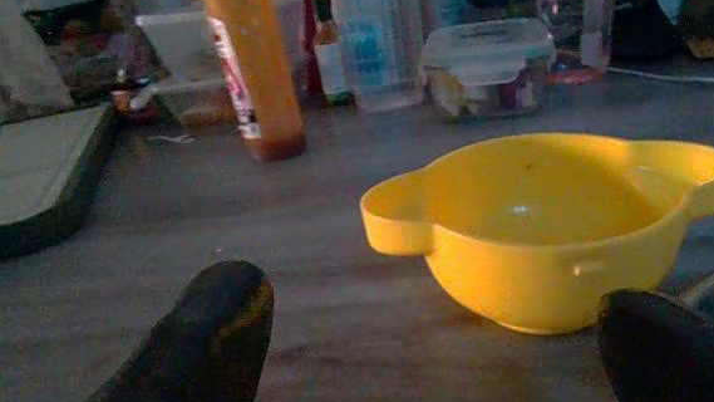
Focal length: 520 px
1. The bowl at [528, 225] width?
111 millimeters
